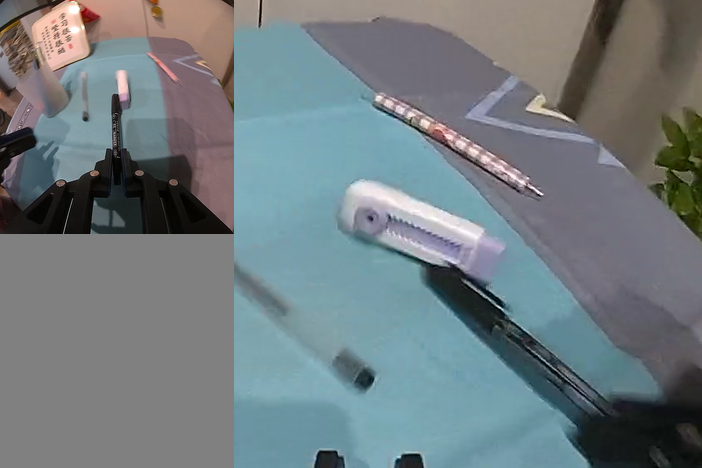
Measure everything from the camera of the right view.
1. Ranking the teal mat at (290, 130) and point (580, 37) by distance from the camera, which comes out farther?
point (580, 37)
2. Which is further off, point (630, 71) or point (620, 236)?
point (630, 71)
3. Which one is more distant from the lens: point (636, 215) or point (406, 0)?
point (406, 0)
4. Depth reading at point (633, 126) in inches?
36.0
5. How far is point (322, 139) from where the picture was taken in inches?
11.9
